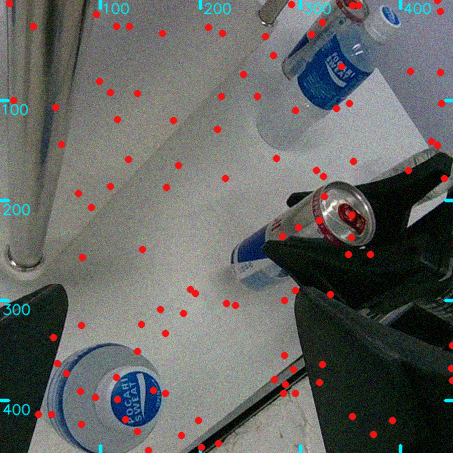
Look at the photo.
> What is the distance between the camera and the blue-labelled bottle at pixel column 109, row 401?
Around 17.8 cm.
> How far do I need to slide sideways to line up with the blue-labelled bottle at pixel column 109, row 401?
Left: 3.3 cm.
